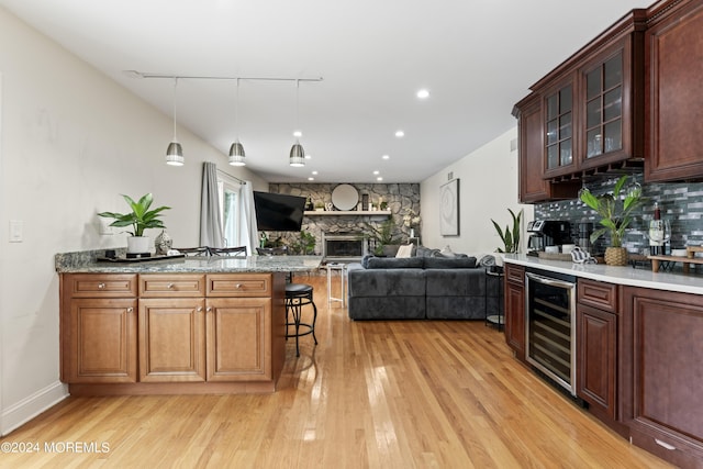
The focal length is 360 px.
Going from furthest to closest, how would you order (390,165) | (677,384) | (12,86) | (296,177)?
1. (296,177)
2. (390,165)
3. (12,86)
4. (677,384)

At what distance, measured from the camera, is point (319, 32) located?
2355 mm

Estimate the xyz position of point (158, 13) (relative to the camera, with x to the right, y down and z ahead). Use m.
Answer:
(-1.14, -1.31, 2.14)

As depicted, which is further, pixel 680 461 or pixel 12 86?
pixel 12 86

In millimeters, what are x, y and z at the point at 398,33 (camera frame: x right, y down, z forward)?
(307, -1321, 2367)

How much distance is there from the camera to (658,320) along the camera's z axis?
182 cm

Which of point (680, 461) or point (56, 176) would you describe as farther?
point (56, 176)

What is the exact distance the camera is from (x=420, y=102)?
3.64m

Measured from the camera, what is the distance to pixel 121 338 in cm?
249

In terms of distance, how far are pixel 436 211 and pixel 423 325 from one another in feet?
14.2

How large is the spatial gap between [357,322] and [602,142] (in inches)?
123

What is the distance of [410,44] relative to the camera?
8.21 ft

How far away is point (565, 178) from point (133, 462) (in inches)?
141

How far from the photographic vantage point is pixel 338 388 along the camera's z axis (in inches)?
103

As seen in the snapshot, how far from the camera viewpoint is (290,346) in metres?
3.61

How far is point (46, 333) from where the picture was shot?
238 centimetres

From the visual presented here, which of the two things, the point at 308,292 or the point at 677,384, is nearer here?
the point at 677,384

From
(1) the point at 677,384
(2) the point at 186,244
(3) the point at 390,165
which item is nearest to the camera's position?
(1) the point at 677,384

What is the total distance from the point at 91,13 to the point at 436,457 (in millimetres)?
3154

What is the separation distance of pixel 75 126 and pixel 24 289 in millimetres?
1203

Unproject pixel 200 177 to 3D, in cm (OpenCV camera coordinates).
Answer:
(-215, -81, 512)

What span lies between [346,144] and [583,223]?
338 centimetres

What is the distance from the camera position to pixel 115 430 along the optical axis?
6.91 feet
